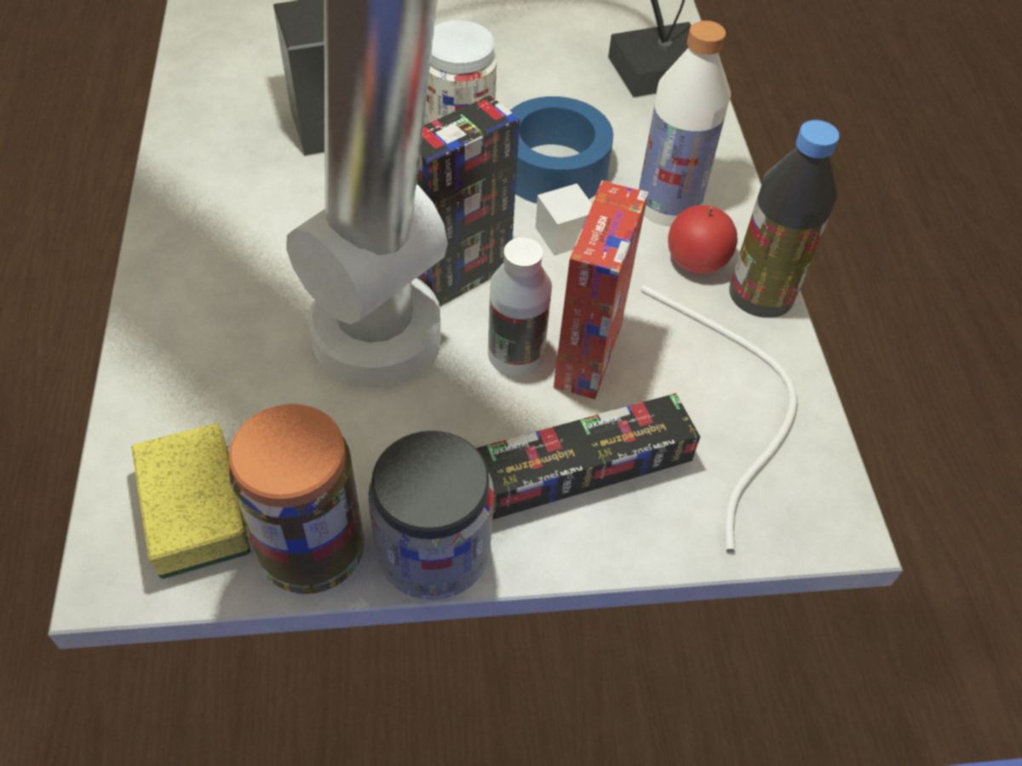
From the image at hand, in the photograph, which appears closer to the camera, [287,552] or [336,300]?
[287,552]

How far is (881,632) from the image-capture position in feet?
5.69

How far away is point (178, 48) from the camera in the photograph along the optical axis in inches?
44.01

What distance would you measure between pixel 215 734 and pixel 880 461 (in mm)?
1316

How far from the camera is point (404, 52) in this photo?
58.5 cm

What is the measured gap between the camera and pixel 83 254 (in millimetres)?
2194

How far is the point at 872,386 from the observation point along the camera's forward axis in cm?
206.1

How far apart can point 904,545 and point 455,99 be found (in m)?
1.33

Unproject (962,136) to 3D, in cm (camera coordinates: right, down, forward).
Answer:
(117.0, -63.8, 256.7)

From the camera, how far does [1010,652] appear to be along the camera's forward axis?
1.72m

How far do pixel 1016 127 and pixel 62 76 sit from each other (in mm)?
2488

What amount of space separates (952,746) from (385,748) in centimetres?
92.2

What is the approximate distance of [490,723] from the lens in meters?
1.61

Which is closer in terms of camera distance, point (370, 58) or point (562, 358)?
point (370, 58)

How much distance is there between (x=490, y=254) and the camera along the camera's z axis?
899mm

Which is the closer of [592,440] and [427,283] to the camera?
[592,440]

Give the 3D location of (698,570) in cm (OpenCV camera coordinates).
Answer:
(14.3, 14.3, 75.4)

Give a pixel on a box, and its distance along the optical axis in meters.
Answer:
[588,454], 0.769 meters

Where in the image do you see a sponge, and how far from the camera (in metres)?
(188, 501), 0.733 metres
